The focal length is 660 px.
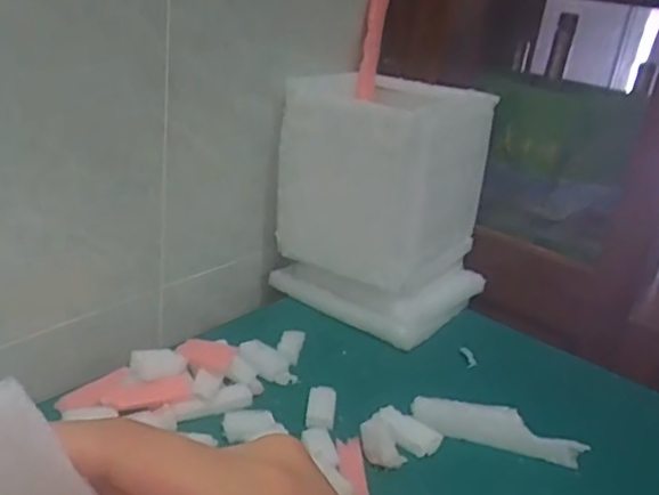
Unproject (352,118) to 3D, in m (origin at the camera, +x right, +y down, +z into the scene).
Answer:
(0.028, -0.157, 0.798)

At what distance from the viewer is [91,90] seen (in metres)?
0.653

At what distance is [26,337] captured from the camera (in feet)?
2.210

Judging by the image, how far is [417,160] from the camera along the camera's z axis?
0.801 metres

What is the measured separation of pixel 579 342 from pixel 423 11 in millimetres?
523

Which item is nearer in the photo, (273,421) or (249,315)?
(273,421)

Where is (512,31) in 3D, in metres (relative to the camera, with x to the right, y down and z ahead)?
(0.327, -0.386, 1.176)

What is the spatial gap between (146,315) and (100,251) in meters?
0.117

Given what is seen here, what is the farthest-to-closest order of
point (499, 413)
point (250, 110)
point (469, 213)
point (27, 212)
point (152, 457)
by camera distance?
point (469, 213)
point (250, 110)
point (499, 413)
point (27, 212)
point (152, 457)

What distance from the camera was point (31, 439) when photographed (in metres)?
0.157

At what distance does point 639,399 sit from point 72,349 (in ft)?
2.157

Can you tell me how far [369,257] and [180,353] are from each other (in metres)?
0.262

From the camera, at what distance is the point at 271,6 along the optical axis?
826 mm

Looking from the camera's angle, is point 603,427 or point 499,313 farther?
point 499,313

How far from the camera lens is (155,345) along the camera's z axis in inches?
32.91

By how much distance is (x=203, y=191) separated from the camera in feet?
2.714

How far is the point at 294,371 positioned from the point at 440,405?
17.2cm

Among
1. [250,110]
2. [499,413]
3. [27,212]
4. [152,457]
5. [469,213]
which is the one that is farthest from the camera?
[469,213]

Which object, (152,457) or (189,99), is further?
(189,99)

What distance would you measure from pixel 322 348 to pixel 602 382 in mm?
359

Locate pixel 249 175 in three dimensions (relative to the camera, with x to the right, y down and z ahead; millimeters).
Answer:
(-108, -97, 884)

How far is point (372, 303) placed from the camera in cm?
86.5

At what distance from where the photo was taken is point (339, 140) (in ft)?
2.672
